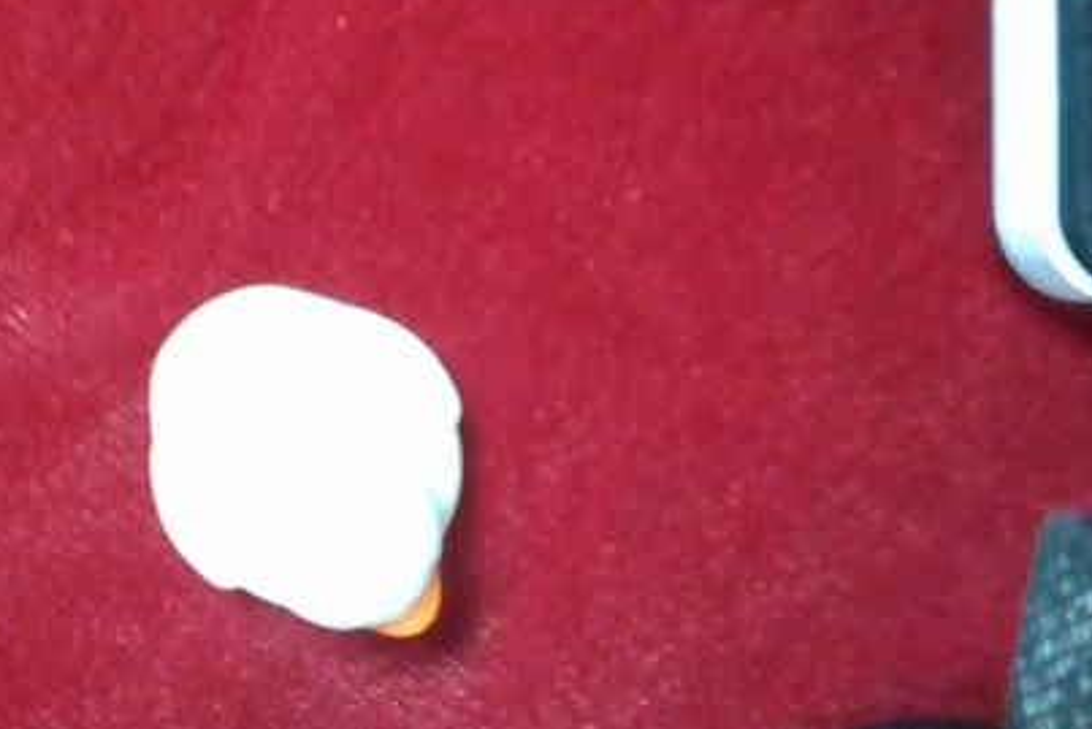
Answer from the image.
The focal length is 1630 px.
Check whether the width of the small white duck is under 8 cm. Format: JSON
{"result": true}
